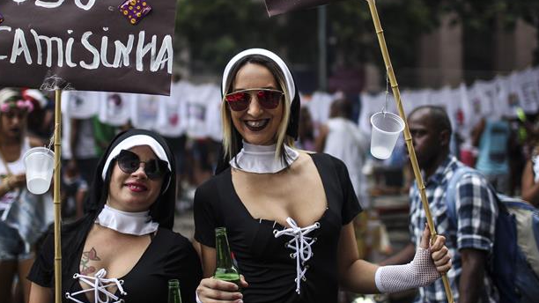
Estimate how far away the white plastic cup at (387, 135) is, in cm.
284.0
